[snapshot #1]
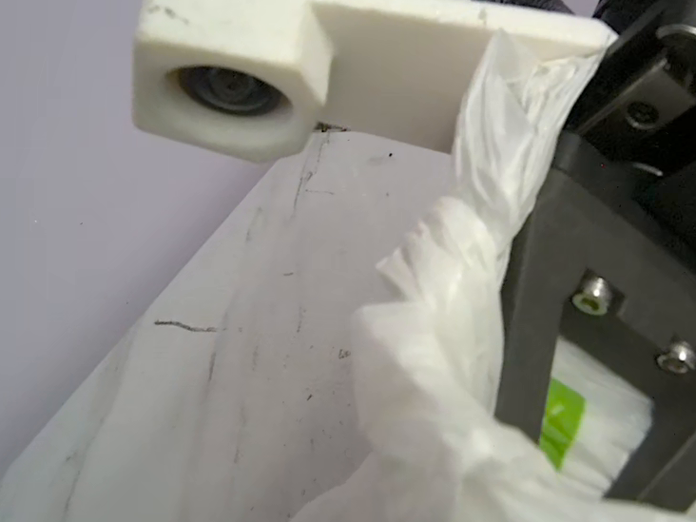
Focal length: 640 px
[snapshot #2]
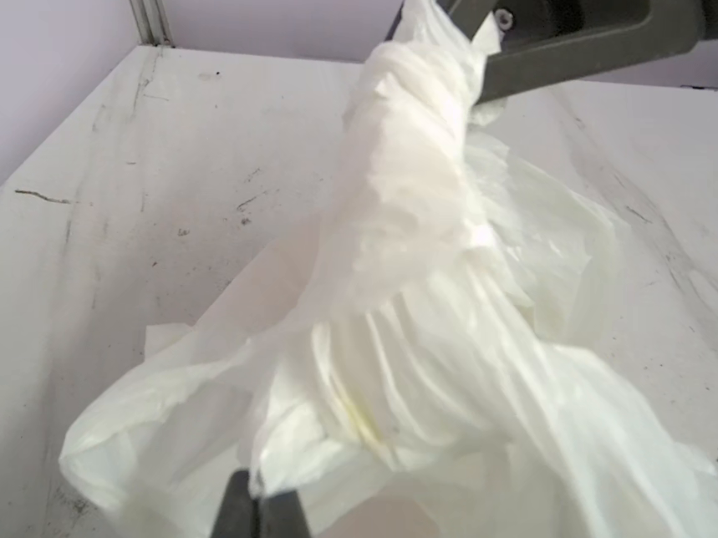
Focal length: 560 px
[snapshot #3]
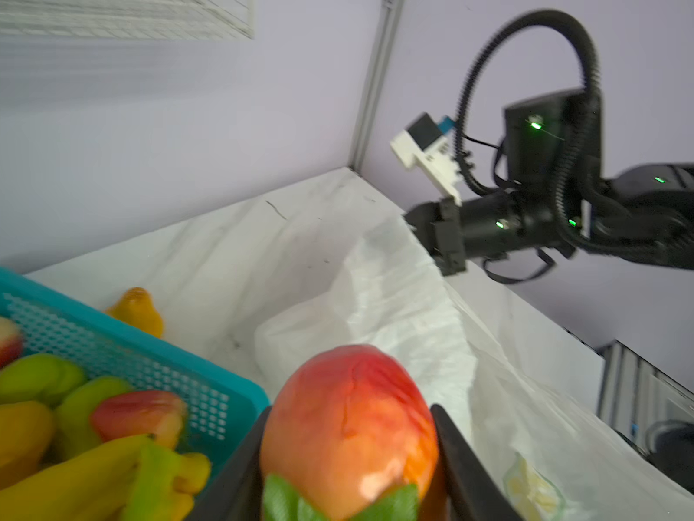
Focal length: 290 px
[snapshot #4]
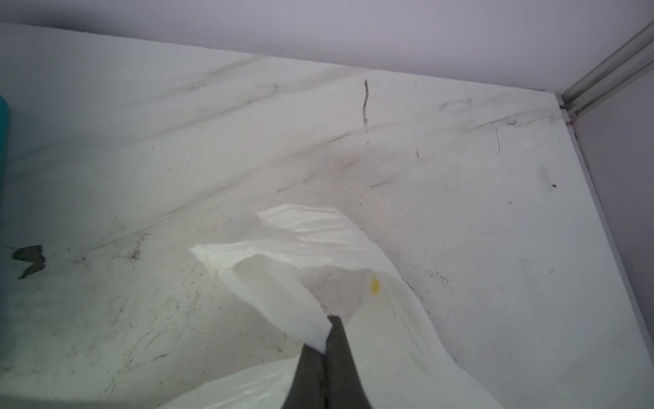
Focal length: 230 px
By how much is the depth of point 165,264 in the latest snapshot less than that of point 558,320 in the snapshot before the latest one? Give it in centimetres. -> 43.2 centimetres
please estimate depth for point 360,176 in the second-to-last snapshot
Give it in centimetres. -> 86.9 centimetres
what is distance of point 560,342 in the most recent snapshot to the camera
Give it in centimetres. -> 21.4 centimetres
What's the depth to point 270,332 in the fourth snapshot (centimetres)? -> 19.9 centimetres
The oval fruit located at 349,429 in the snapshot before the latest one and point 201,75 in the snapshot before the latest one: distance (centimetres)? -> 53.8 centimetres
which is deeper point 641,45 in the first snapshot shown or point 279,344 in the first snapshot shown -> Point 279,344 in the first snapshot shown
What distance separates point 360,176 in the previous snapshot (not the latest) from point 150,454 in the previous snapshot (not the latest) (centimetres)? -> 77.9 centimetres
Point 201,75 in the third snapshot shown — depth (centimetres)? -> 45.1 centimetres
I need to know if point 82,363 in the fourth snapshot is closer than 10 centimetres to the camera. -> No
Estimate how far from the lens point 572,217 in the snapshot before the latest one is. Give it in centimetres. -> 24.0 centimetres
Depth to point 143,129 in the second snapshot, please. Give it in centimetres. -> 57.2 centimetres
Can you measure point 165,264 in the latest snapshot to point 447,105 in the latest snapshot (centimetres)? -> 36.8 centimetres
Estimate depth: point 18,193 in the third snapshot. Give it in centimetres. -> 38.0 centimetres
